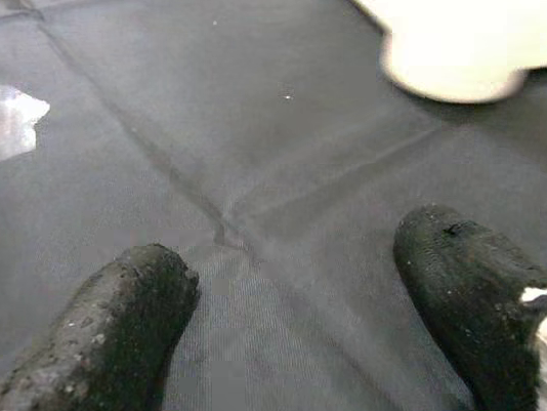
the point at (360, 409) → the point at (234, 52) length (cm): 15.7
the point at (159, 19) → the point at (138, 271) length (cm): 17.0
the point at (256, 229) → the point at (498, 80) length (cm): 11.9
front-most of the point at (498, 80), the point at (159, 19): point at (498, 80)
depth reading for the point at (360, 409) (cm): 8.6
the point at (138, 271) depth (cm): 8.0
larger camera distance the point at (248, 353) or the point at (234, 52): point at (234, 52)
